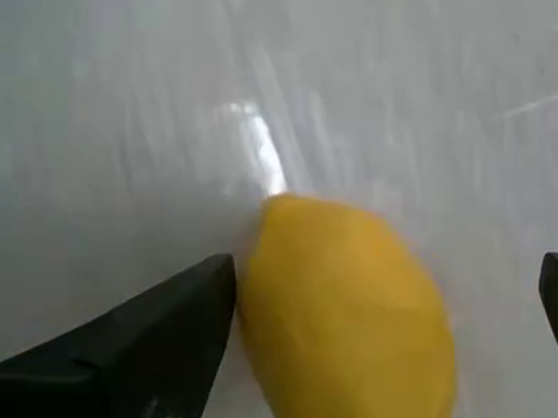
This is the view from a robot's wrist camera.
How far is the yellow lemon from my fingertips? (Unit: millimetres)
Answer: 18
